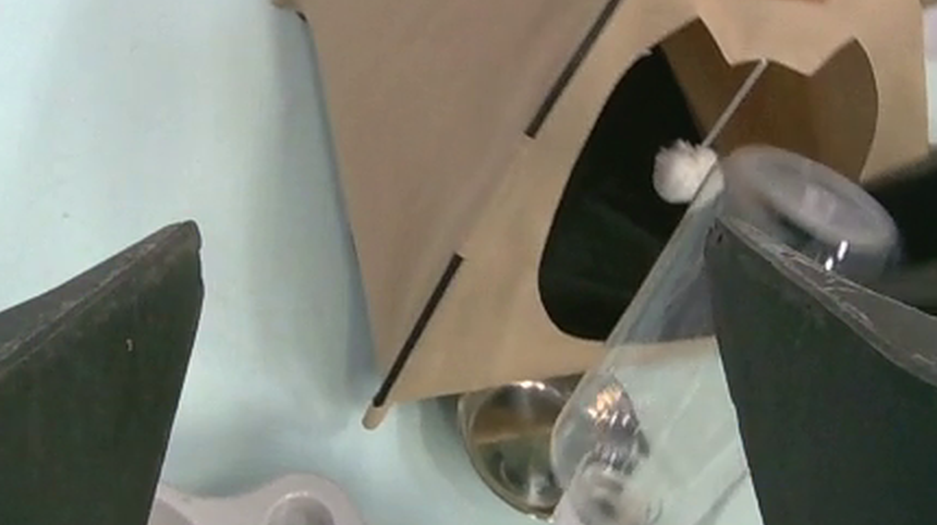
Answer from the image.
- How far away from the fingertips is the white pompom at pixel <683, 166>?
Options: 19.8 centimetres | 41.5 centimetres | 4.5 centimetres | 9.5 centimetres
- 41.5 centimetres
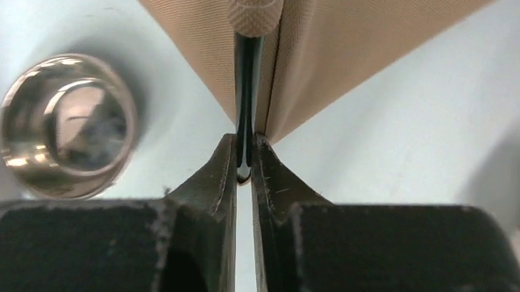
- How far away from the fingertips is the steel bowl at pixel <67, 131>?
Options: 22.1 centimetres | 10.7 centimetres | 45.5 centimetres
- 22.1 centimetres
